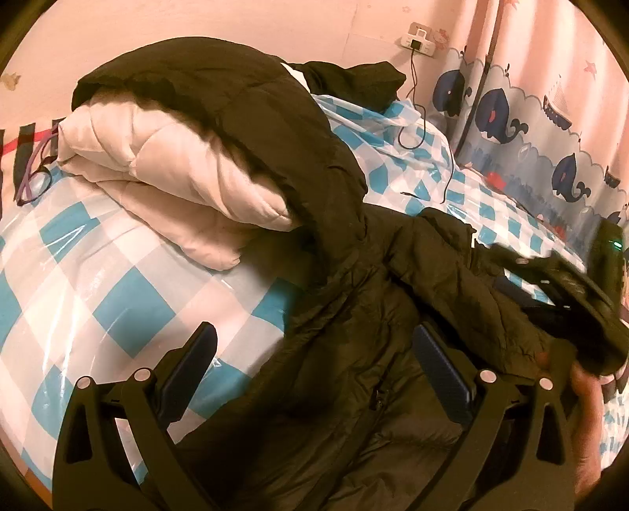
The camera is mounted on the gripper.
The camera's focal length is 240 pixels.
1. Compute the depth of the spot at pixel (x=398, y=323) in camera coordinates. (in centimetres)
Its depth is about 21.7 cm.
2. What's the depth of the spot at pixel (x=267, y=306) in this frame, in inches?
9.0 in or so.
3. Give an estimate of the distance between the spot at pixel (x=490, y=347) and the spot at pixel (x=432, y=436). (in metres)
Looks like 0.158 m.
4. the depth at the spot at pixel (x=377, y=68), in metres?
Maybe 0.449 m.
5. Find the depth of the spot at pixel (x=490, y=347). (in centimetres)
Somewhere near 23.2 cm.
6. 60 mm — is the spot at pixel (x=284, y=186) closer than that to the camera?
no
